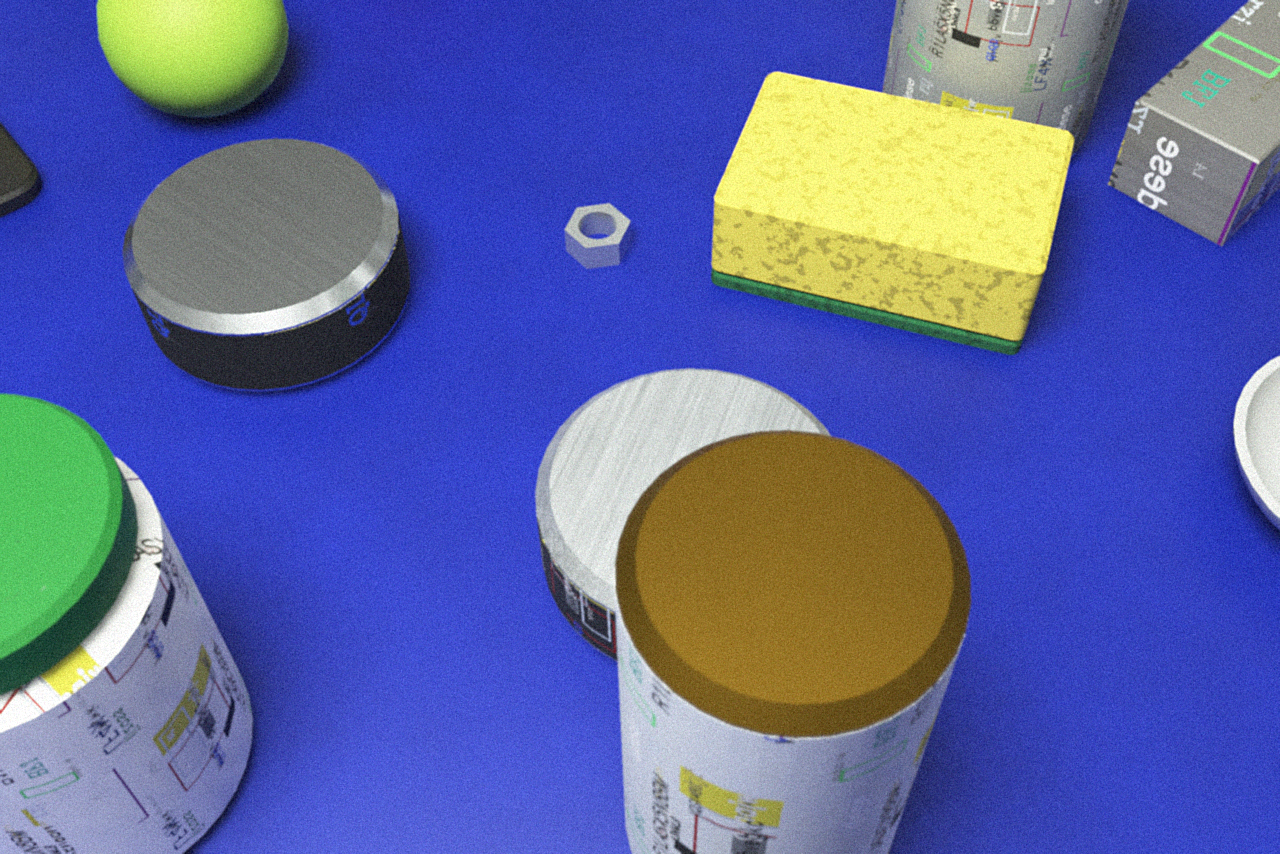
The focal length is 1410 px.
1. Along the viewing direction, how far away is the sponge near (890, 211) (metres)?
0.431 m
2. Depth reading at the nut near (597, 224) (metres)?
0.479 m
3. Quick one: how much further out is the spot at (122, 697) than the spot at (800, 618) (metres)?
0.041 m
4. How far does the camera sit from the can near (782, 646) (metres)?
0.248 m
